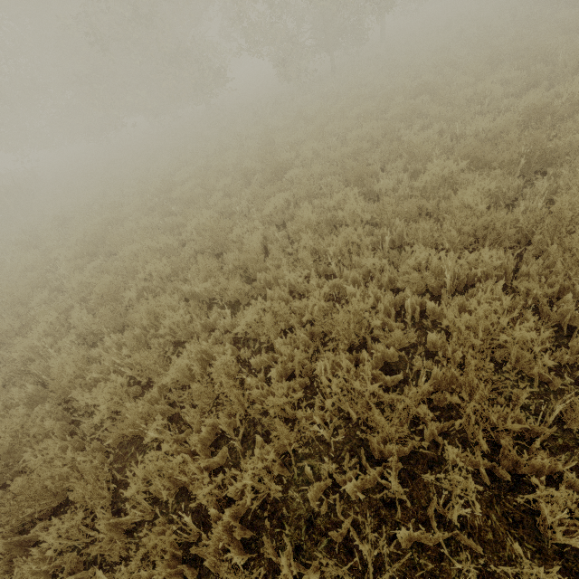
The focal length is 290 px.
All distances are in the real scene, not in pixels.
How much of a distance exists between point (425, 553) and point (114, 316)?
5.63 m

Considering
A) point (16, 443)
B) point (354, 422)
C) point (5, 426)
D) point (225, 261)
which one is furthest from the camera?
point (225, 261)

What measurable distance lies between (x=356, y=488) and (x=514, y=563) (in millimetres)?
1139

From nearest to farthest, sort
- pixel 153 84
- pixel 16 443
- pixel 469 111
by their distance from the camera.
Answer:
pixel 16 443 → pixel 469 111 → pixel 153 84

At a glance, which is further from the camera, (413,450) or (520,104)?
(520,104)

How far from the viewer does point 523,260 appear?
3.82 meters

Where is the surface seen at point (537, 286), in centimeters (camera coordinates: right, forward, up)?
(270, 314, 3)

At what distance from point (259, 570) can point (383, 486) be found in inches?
47.9

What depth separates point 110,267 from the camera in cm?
669

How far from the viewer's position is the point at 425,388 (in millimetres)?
2615

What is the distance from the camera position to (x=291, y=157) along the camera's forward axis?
29.3 ft

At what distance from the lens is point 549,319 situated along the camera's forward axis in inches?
126

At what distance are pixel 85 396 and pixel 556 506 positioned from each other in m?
5.05

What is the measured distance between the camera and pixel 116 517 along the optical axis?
3.08 m

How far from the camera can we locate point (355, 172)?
6.23 metres

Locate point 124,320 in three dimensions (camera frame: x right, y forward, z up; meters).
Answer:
(-3.23, 5.67, -0.61)

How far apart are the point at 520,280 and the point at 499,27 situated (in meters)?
17.6

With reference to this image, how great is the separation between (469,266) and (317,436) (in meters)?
2.89

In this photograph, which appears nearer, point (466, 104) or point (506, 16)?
point (466, 104)

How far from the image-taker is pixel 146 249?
274 inches

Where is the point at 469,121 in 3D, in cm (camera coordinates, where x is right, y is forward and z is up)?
(438, 702, 407)

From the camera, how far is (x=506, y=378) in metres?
2.96

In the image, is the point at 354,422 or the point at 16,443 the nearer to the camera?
the point at 354,422
